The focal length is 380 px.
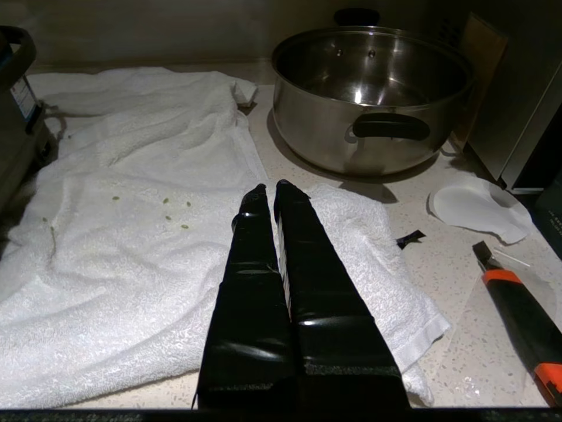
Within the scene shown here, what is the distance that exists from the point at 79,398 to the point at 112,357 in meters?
0.035

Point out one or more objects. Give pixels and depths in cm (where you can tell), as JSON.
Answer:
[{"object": "white disc", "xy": [479, 207], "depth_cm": 46.5}, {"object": "steel pan", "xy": [368, 96]}, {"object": "white towel", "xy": [134, 234], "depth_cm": 39.4}]

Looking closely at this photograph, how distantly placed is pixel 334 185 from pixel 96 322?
31.3 cm

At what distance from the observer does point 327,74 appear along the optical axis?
584 mm

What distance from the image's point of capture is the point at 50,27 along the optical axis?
0.608m

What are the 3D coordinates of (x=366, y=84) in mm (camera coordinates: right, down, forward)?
(129, -192, 588)

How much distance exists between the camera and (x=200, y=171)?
0.482 meters

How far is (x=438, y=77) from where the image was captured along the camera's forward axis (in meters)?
0.538

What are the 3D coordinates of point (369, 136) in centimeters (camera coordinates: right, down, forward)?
(8.9, -7.5, 39.2)

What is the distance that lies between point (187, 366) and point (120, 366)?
53 millimetres

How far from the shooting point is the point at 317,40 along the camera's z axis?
564 mm

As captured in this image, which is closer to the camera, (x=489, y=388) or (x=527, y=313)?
(x=489, y=388)

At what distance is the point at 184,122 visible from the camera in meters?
0.544

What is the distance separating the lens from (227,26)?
2.090 ft

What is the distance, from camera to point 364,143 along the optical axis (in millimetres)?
441

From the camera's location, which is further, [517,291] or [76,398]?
[517,291]

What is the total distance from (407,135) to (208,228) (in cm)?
23.0

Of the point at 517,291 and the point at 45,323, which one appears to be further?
the point at 517,291
